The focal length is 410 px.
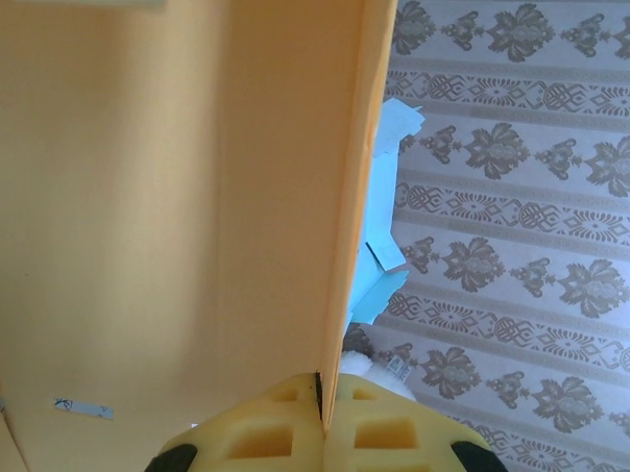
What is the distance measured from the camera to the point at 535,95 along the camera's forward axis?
47.9cm

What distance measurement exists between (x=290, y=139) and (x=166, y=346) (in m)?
0.084

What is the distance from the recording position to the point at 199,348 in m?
0.139

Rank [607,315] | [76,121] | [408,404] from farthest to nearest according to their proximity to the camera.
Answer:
[607,315], [76,121], [408,404]

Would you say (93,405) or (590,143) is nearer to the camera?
(93,405)

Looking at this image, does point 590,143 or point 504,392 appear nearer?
point 590,143

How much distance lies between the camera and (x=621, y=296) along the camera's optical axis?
45.6 cm

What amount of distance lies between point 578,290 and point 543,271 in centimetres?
4.2

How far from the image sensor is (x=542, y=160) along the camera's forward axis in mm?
478

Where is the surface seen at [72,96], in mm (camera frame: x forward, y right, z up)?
(114, -68, 39)

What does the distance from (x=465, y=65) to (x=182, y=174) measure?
1.582ft

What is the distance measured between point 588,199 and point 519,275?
0.115 metres

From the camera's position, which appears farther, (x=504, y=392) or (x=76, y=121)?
(x=504, y=392)

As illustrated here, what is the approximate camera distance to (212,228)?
126 mm

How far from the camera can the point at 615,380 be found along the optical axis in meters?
0.458

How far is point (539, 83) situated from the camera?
477 mm

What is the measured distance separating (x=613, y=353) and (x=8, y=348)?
559 mm

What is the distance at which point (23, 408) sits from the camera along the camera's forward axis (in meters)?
0.145

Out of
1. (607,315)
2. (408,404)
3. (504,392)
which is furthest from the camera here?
(504,392)

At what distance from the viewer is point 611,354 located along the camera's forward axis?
459 mm

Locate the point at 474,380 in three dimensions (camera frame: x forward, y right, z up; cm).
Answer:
(50.6, 20.0, -18.2)

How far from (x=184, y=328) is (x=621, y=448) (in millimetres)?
551

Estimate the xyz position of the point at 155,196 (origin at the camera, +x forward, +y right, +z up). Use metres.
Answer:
(0.124, -0.049, 0.012)
